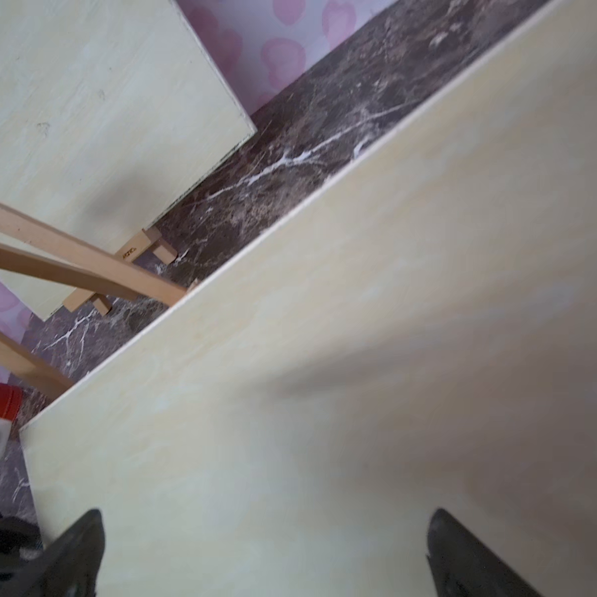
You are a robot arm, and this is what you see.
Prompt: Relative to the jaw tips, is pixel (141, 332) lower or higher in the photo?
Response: higher

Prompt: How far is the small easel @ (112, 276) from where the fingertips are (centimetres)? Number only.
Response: 25.5

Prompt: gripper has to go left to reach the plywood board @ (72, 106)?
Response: yes

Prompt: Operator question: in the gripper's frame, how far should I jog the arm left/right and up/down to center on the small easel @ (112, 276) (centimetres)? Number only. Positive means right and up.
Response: -13.7, -2.9

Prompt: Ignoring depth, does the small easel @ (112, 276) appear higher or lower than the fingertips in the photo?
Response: higher

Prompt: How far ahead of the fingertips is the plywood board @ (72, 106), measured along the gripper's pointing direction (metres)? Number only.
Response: 0.349

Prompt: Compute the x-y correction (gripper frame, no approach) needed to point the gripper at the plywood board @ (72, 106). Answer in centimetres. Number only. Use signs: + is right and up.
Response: -21.1, 10.0

